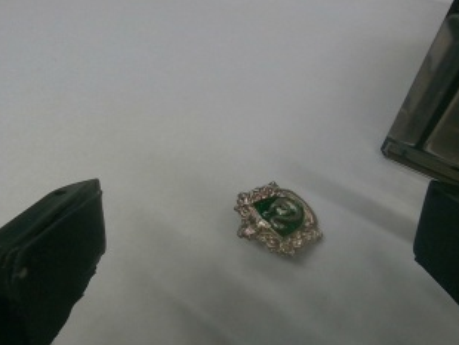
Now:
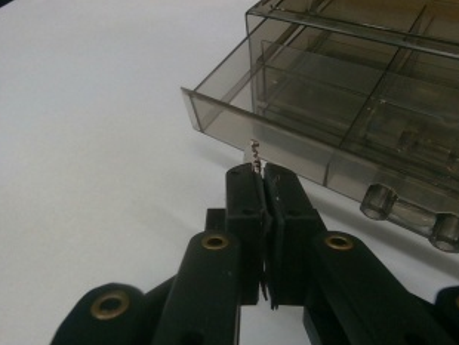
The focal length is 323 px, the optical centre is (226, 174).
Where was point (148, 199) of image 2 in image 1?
[208, 255]
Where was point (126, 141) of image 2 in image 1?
[160, 145]
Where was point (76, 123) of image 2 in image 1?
[76, 111]
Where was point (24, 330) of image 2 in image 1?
out of view
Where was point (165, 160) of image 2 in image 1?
[229, 183]
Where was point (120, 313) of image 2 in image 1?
on the gripper
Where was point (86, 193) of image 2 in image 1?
hidden
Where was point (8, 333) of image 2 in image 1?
out of view
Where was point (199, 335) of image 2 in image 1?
on the gripper
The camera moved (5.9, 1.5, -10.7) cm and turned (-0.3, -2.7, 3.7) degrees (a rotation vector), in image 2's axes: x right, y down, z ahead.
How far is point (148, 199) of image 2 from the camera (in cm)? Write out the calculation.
Match in image 1: (208, 255)
Lens distortion: small
With the camera's turn undone = (208, 255) rotated by (0.3, 2.7, -3.7) degrees = (228, 254)
Disparity in x = 228 - 148 = 80 px
Pixels from centre = 228 - 226 = 2 px
Depth = (focal length * move right - pixels from centre * move ahead) / disparity = (323 * 5.9 - 2 * (-10.7)) / 80 = (1905.7 - (-21.4)) / 80 = 1927.1 / 80 = 24.1 cm
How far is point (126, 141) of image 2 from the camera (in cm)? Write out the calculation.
Match in image 1: (160, 145)
Lens distortion: small
With the camera's turn undone = (160, 145) rotated by (0.3, 2.7, -3.7) degrees = (174, 147)
Disparity in x = 174 - 126 = 48 px
Pixels from centre = 174 - 226 = -52 px
Depth = (focal length * move right - pixels from centre * move ahead) / disparity = (323 * 5.9 - (-52) * (-10.7)) / 48 = (1905.7 - 556.4) / 48 = 1349.3 / 48 = 28.1 cm
